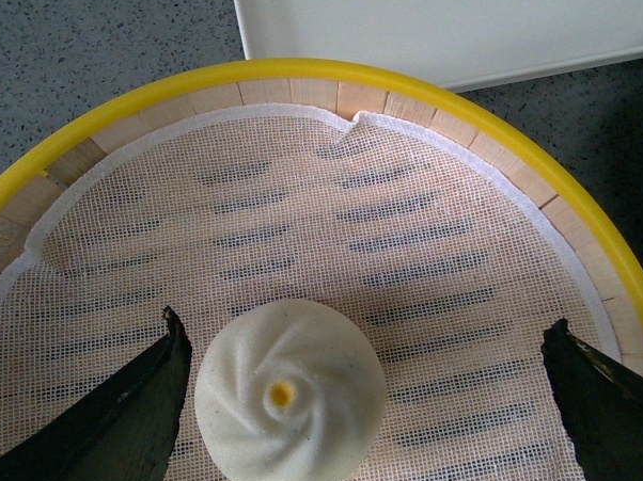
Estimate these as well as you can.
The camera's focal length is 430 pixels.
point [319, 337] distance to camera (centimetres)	12
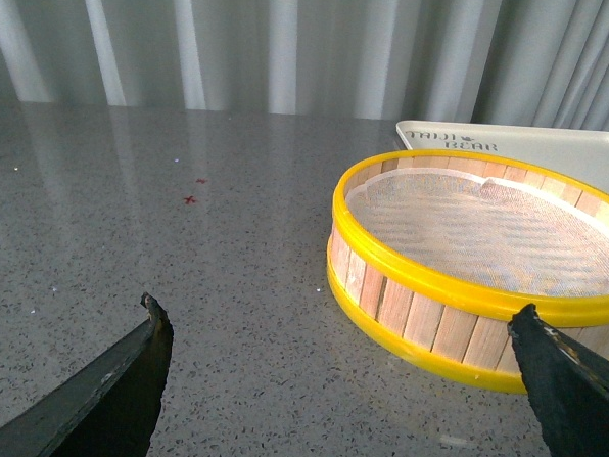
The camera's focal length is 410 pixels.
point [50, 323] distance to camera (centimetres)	26
